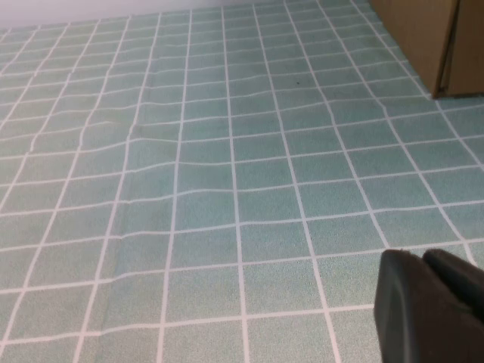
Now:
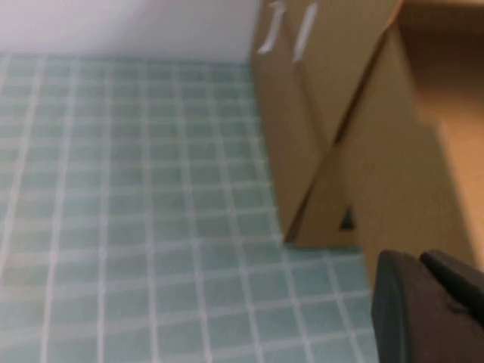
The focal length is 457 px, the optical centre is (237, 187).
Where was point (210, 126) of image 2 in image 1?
[329, 33]
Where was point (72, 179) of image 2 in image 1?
[196, 77]
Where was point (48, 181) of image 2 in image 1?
[174, 79]
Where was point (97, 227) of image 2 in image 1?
[225, 102]
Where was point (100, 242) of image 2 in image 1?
[229, 112]
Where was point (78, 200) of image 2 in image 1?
[203, 88]
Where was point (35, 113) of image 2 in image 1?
[160, 44]
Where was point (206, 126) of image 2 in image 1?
[324, 33]
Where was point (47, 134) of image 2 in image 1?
[171, 54]
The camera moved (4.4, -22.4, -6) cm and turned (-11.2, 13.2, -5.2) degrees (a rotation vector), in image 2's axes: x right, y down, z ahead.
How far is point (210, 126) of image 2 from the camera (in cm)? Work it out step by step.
In image 1: (329, 33)
Lens distortion: small
Corrected for the turn = (329, 33) rotated by (11.2, -13.2, 5.2) degrees = (244, -65)
Parallax in y = -65 - 126 = -191 px
Pixels from centre = -65 - 187 = -252 px
Depth = (focal length × move down - pixels from centre × move ahead) / parallax = (457 × (-22.4) - (-252) × (-6)) / (-191) = (-10236.8 - 1512) / (-191) = -11748.8 / (-191) = 61.5 cm
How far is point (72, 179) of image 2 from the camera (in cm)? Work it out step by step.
In image 1: (196, 77)
Lens distortion: small
Corrected for the turn = (196, 77) rotated by (11.2, -13.2, 5.2) degrees = (94, -41)
Parallax in y = -41 - 179 = -220 px
Pixels from centre = -41 - 187 = -228 px
Depth = (focal length × move down - pixels from centre × move ahead) / parallax = (457 × (-22.4) - (-228) × (-6)) / (-220) = (-10236.8 - 1368) / (-220) = -11604.8 / (-220) = 52.7 cm
